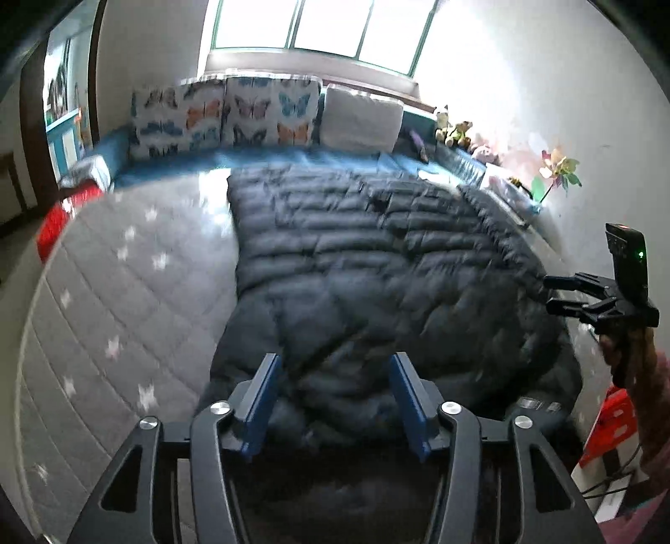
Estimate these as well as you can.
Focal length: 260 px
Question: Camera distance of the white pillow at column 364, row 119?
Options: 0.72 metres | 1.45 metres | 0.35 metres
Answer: 1.45 metres

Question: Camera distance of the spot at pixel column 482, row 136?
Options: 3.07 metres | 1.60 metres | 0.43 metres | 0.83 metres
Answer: 1.60 metres

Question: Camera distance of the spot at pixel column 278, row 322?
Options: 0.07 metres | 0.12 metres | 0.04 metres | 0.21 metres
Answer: 0.21 metres

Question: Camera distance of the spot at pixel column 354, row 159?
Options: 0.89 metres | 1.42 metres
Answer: 1.42 metres

